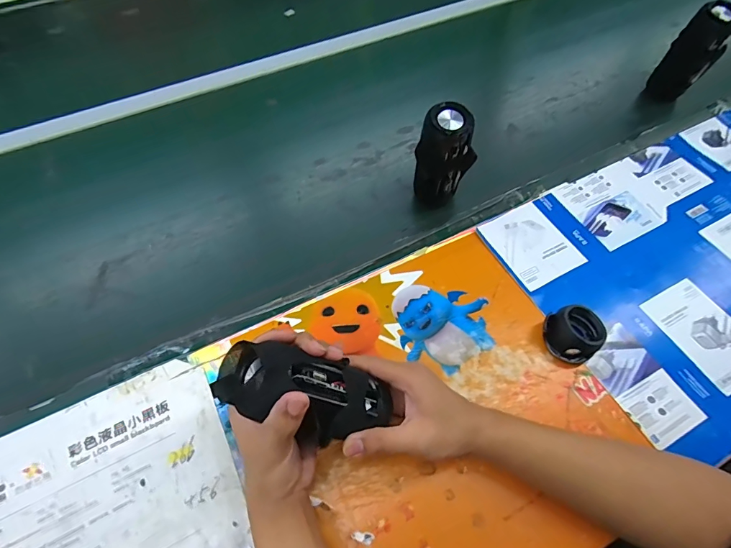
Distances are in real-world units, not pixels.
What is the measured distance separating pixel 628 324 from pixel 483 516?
29.9cm

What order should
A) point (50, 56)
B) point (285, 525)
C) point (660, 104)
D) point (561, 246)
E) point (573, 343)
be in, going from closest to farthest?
point (285, 525) < point (573, 343) < point (561, 246) < point (660, 104) < point (50, 56)

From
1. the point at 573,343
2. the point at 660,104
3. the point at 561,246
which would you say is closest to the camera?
the point at 573,343

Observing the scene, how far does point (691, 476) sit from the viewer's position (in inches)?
14.00

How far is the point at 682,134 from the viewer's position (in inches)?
26.80

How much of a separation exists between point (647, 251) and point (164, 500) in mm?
670

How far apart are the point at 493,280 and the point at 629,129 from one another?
480mm

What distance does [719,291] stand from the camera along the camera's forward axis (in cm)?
52.4

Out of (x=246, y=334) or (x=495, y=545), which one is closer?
(x=495, y=545)

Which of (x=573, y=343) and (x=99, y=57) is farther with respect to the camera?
(x=99, y=57)

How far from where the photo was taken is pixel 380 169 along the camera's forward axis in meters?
0.67

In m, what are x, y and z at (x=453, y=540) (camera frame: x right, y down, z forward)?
(0.086, 0.259, 0.390)

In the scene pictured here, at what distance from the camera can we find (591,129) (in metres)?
0.75

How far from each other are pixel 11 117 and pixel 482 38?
132.2cm

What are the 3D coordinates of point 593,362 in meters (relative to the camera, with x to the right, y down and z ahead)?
(0.273, 0.106, 0.479)

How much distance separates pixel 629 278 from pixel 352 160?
0.45 m

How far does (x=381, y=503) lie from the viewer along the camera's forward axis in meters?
0.41

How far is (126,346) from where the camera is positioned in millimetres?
538

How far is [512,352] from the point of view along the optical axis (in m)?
0.49

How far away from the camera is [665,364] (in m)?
0.48

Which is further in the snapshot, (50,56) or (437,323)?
(50,56)

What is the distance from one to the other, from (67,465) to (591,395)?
58.2cm

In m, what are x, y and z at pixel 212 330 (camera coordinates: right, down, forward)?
(-0.192, 0.071, 0.503)
